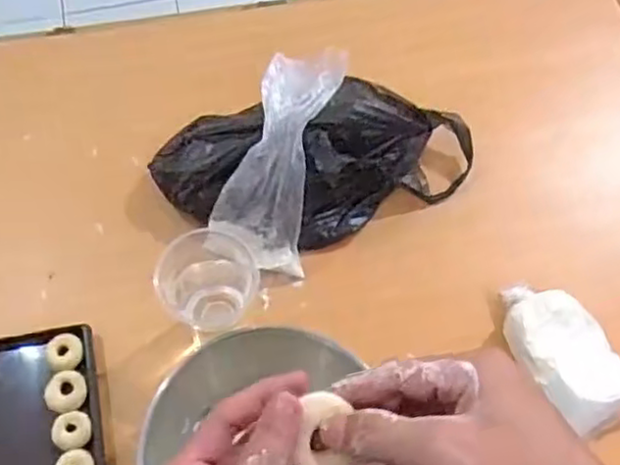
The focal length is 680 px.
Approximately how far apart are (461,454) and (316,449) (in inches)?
3.10

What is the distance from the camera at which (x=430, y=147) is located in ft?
2.551

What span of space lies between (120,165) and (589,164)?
0.560 metres

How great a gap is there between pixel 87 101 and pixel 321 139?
1.071ft

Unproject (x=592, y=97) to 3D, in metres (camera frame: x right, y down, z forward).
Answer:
(0.350, -0.168, 0.857)

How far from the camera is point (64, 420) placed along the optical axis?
25.06 inches

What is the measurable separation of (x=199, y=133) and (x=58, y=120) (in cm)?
18.0

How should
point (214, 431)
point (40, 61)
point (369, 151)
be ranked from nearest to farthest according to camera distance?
point (214, 431) < point (369, 151) < point (40, 61)

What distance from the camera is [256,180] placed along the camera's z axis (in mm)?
669

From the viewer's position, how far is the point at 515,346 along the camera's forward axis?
2.193 ft

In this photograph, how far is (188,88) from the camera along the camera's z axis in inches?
33.66

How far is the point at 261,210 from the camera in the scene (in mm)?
692

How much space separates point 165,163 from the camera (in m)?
0.730

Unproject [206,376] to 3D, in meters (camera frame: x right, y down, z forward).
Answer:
(-0.095, 0.132, 0.622)

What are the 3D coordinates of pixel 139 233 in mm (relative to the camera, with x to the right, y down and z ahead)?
(-196, 2, 779)

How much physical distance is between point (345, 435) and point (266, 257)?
1.350ft

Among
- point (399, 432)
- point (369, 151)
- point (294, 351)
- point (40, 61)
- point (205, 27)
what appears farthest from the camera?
point (205, 27)

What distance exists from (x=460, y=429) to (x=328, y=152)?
0.428 metres

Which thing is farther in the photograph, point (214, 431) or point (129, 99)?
point (129, 99)

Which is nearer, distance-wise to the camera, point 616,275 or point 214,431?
point 214,431

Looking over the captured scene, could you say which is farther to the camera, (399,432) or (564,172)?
(564,172)

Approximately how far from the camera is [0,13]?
6.092 feet

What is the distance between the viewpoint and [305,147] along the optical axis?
2.143 feet
